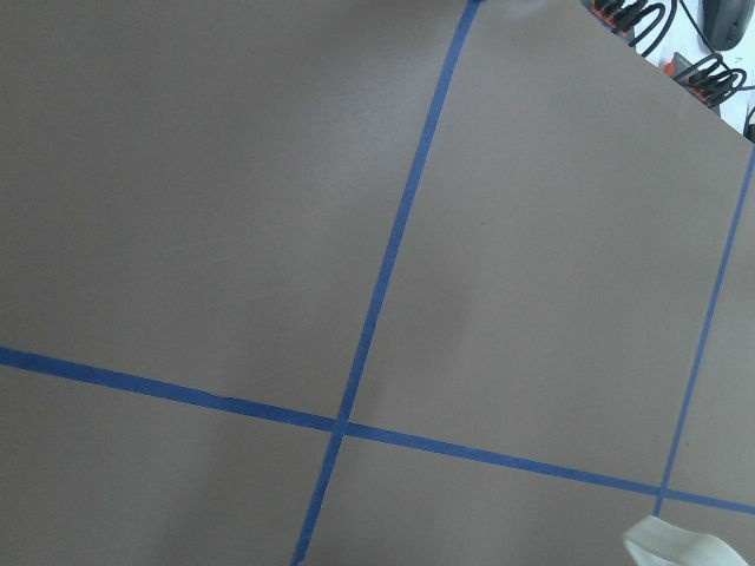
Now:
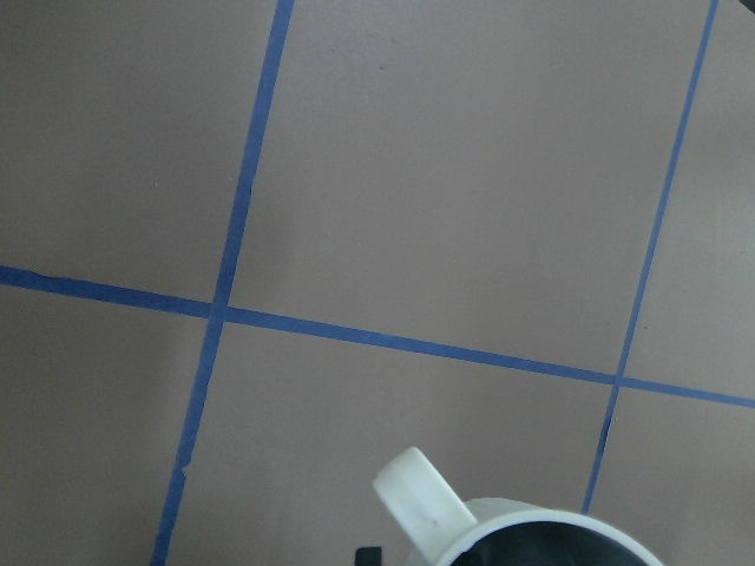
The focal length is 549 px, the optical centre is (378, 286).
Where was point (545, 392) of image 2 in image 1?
[599, 502]
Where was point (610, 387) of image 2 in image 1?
[655, 498]
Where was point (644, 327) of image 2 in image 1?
[686, 443]
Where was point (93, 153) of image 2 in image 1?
[261, 295]
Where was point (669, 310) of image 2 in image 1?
[708, 428]
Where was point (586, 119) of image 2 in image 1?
[644, 261]
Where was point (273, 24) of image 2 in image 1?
[404, 190]
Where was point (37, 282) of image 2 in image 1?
[207, 400]
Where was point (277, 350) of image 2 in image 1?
[383, 461]
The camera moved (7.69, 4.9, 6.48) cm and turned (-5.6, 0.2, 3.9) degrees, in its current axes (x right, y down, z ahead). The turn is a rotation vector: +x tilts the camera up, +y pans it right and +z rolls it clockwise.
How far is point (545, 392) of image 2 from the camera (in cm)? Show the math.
In image 1: (599, 502)
Lens distortion: small
With the camera's turn undone = (599, 502) rotated by (5.6, -0.2, -3.9) degrees = (602, 427)
Parallax in x = 602 - 545 = 57 px
Pixels from centre = 602 - 378 = 224 px
Depth = (focal length × move right - pixels from centre × move ahead) / parallax = (549 × 7.69 - 224 × 6.48) / 57 = (4221.81 - 1451.52) / 57 = 2770.29 / 57 = 48.6 cm
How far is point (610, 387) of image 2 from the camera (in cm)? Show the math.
In image 1: (655, 498)
Lens distortion: small
With the camera's turn undone = (655, 498) rotated by (5.6, -0.2, -3.9) degrees = (656, 420)
Parallax in x = 656 - 610 = 46 px
Pixels from centre = 656 - 378 = 278 px
Depth = (focal length × move right - pixels from centre × move ahead) / parallax = (549 × 7.69 - 278 × 6.48) / 46 = (4221.81 - 1801.44) / 46 = 2420.37 / 46 = 52.6 cm
